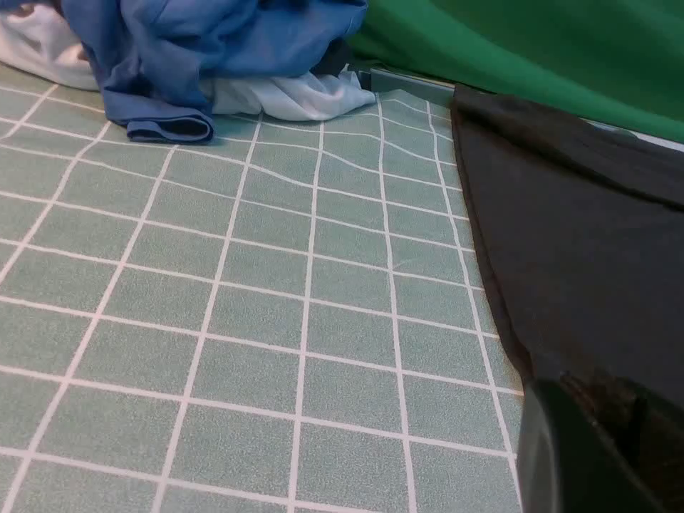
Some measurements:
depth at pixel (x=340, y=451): 0.281 m
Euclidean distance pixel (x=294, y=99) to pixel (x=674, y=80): 0.382 m
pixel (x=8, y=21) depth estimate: 0.470 m
